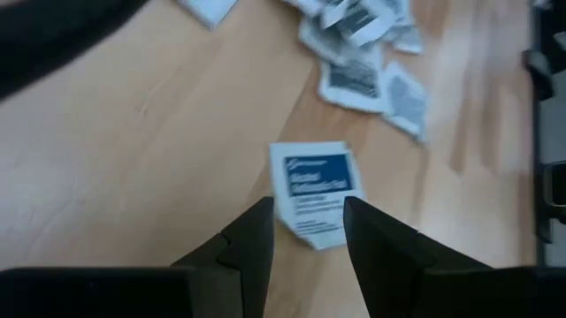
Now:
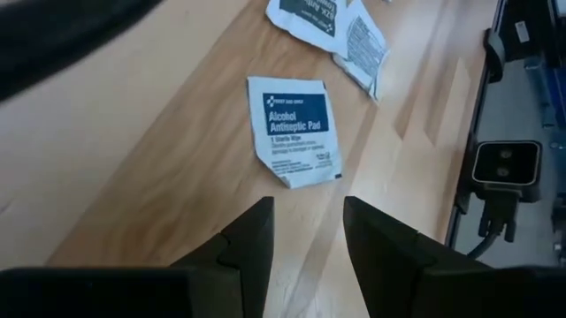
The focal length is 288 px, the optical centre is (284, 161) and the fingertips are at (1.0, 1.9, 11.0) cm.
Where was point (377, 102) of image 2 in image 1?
[428, 146]
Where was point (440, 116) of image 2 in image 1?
[496, 145]
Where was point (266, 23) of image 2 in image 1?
[320, 101]
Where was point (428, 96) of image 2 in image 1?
[478, 129]
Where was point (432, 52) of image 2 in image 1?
[471, 86]
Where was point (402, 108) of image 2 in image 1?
[454, 146]
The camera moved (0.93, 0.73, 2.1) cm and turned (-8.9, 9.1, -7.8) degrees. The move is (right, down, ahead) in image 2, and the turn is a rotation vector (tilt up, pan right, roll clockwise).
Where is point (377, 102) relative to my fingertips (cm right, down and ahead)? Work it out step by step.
Match in image 1: (428, 146)
Lens distortion: small
Without the rotation = (428, 146) rotated by (8.9, -9.1, 7.8) degrees = (380, 119)
Shift in y = 119 − 102 = 17 px
Pixels from centre = 119 − 161 = -42 px
Depth = (focal length × move down − pixels from centre × move ahead) ÷ shift = (288 × 0.73 − (-42) × 2.1) ÷ 17 = (210.24 − (-88.2)) ÷ 17 = 298.44 ÷ 17 = 17.6 cm
Right of the camera = (x − centre x) × depth ÷ focal length = (377 − 284) × 17.6 ÷ 288 = 5.7 cm
Down from the camera = (y − centre y) × depth ÷ focal length = (102 − 161) × 17.6 ÷ 288 = -3.6 cm
From the fingertips = (right, down, depth) − fingertips = (5.7, -3.6, 17.6) − (1.0, 1.9, 11.0) = (4.7, -5.5, 6.6) cm
If I closed now, would that point be between the fingertips? no
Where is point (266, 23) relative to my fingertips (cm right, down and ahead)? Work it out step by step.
Match in image 1: (320, 101)
Lens distortion: small
Without the rotation = (320, 101) rotated by (8.9, -9.1, 7.8) degrees = (286, 56)
Shift in y = 56 − 23 = 33 px
Pixels from centre = 56 − 161 = -105 px
Depth = (focal length × move down − pixels from centre × move ahead) ÷ shift = (288 × 0.73 − (-105) × 2.1) ÷ 33 = (210.24 − (-220.5)) ÷ 33 = 430.74 ÷ 33 = 13.1 cm
Right of the camera = (x − centre x) × depth ÷ focal length = (266 − 284) × 13.1 ÷ 288 = -0.8 cm
Down from the camera = (y − centre y) × depth ÷ focal length = (23 − 161) × 13.1 ÷ 288 = -6.3 cm
From the fingertips = (right, down, depth) − fingertips = (-0.8, -6.3, 13.1) − (1.0, 1.9, 11.0) = (-1.8, -8.2, 2.1) cm
If I closed now, would that point be between the fingertips? no
